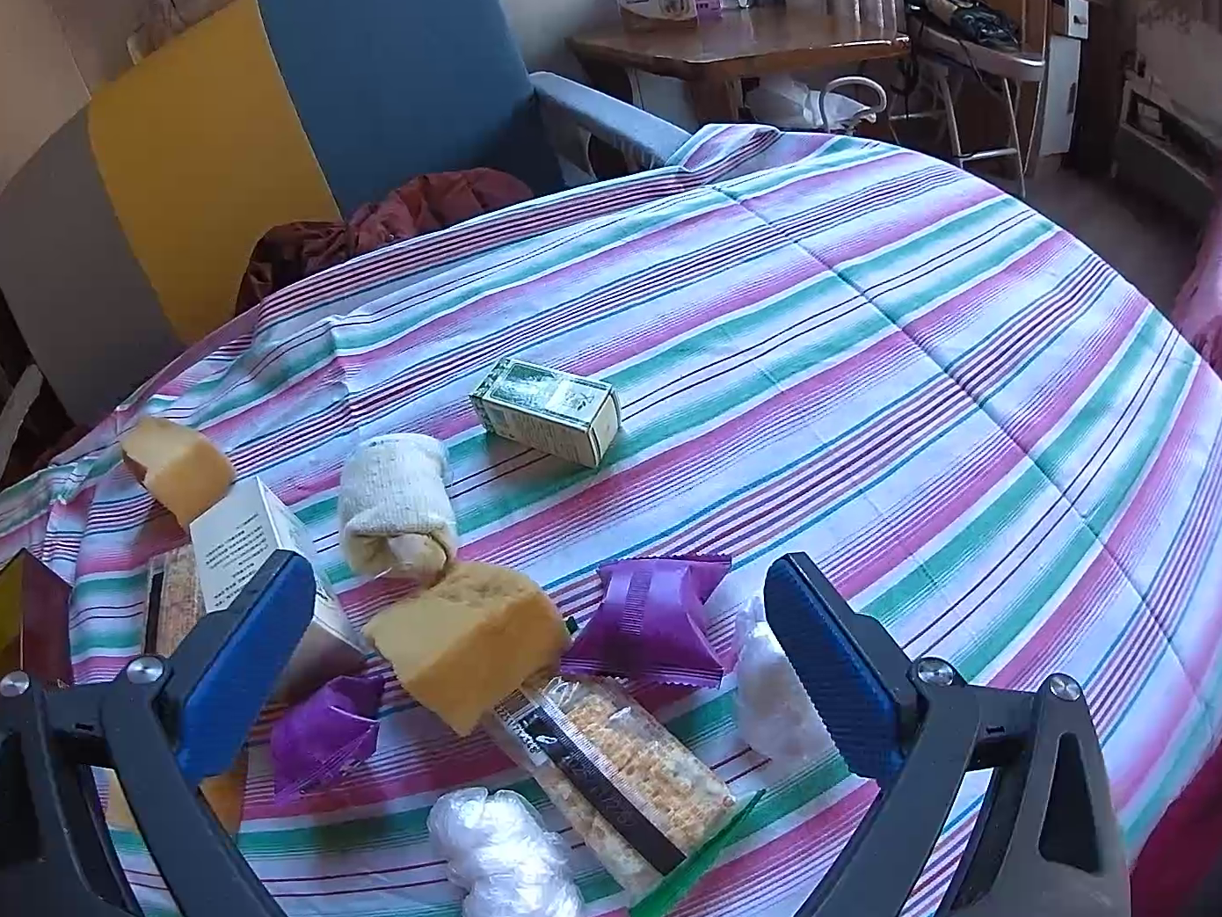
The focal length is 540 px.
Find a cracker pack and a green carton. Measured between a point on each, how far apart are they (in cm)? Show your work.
Cracker pack: at (613, 766), depth ≈ 14.8 cm
Green carton: at (547, 410), depth ≈ 26.1 cm
Offset across the image ≈ 11.7 cm
Depth offset = 26.1 − 14.8 = 11.3 cm
Total distance = √(offset across the image² + depth offset²) = √(11.7² + 11.3²) = 16.3 cm
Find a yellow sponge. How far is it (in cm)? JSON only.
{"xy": [468, 647], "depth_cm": 16.6}
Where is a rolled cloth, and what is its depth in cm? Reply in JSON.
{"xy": [397, 506], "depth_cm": 22.7}
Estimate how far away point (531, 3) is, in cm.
94.2
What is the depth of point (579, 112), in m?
0.672
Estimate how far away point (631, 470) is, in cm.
26.0
